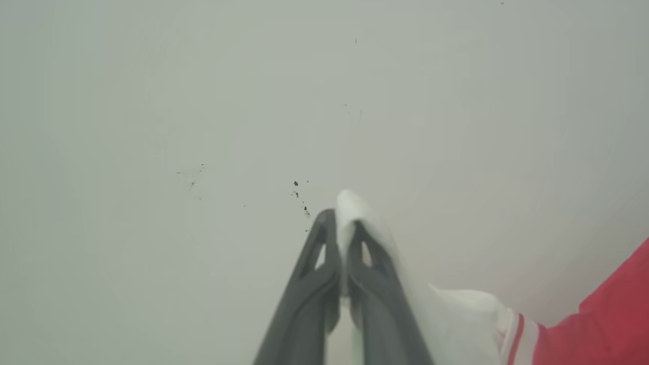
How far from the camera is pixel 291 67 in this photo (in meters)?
0.365

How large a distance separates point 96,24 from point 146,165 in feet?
0.453

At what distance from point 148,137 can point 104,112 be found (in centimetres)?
4.6

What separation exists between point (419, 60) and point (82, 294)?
0.393 meters

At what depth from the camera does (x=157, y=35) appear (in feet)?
1.185

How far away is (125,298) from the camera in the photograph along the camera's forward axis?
1.184 ft

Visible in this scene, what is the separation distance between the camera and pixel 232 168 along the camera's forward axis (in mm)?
371

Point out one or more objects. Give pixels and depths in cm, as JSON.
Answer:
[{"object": "plain pale grey-white wall", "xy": [105, 82], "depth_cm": 36.1}]

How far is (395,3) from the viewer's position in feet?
1.192

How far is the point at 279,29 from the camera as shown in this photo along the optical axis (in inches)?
14.27

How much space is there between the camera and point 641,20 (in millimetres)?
355

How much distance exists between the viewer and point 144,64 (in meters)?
0.361

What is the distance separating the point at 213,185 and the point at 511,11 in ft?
1.147

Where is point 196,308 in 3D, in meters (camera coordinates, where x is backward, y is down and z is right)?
(-0.373, 0.124, -0.125)

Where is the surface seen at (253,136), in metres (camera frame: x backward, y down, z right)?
(-0.369, -0.045, -0.068)
